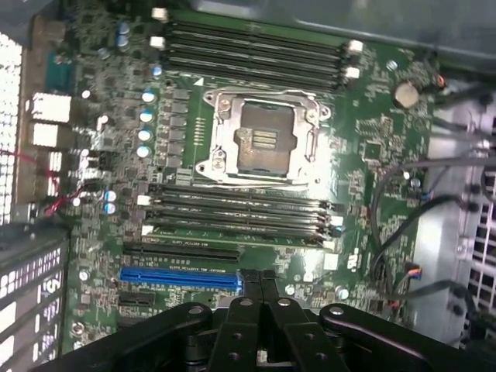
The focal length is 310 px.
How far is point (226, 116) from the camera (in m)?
0.237
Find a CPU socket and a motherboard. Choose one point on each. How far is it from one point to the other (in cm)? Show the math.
CPU socket: pixel (266, 131), depth ≈ 24.2 cm
Motherboard: pixel (236, 141), depth ≈ 23.9 cm
Offset across the image ≈ 2.5 cm
Depth offset = 24.2 − 23.9 = 0.3 cm
Distance = √(offset across the image² + depth offset²) = √(2.5² + 0.3²) = 2.5 cm
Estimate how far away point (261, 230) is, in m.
0.248
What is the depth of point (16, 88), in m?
0.187
